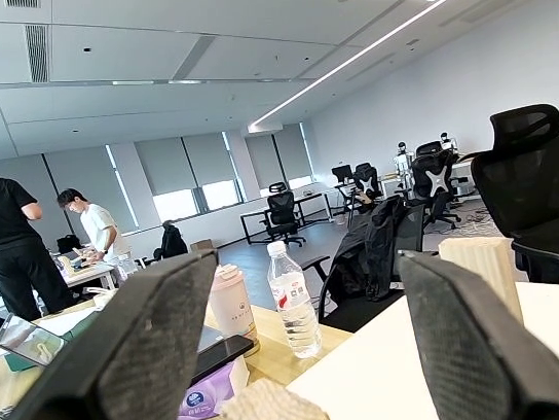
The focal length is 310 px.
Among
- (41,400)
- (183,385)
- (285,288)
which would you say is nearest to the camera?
(41,400)

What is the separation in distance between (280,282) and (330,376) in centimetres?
18.0

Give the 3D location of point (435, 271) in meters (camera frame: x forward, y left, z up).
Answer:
(0.073, -0.038, -0.015)

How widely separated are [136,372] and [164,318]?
1.2cm

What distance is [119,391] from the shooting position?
0.174 ft

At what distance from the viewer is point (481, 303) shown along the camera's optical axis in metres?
0.062

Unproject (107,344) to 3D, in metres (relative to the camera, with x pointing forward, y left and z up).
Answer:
(0.054, 0.030, -0.023)

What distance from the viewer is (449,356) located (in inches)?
2.69

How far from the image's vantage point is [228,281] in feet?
2.028

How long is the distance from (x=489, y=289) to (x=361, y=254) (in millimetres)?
1276

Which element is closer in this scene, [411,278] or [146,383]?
[146,383]

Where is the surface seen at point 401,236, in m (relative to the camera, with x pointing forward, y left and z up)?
(1.213, -0.489, -0.106)

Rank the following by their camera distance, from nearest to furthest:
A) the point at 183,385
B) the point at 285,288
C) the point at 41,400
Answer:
the point at 41,400
the point at 183,385
the point at 285,288

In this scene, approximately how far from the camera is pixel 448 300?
0.066m

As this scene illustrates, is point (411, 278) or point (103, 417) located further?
point (411, 278)

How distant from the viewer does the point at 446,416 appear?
7.1cm

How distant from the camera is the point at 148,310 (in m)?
0.062

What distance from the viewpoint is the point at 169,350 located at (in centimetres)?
6.7

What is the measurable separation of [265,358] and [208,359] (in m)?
0.117

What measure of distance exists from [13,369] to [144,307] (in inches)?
41.16

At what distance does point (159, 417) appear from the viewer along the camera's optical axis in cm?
6.4

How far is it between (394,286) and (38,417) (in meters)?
1.345
